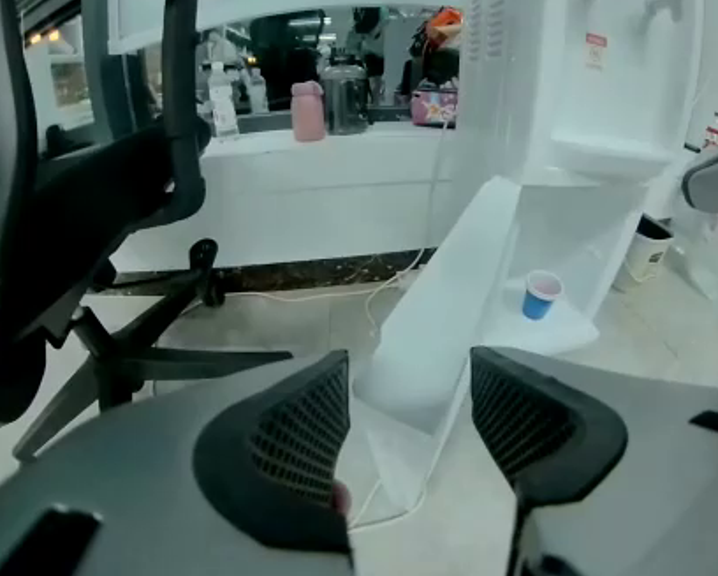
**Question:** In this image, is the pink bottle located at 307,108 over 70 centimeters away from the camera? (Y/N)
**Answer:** N

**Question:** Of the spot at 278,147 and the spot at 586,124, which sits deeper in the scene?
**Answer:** spot at 278,147

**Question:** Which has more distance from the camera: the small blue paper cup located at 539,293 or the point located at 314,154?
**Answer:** point located at 314,154

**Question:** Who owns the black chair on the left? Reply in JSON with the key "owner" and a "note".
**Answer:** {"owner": null, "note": "The photo can't show who owns the chair, so I can't tell."}

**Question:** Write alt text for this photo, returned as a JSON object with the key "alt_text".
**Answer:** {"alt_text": "A gripper's view of a white dispenser with its lower door open and a small cup inside, next to a black swivel chair and a ledge holding bottles."}

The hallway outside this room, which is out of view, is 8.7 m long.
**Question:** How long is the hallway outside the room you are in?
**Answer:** The hallway is 8.7 m long.

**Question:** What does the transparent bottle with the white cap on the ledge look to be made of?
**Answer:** Clear plastic

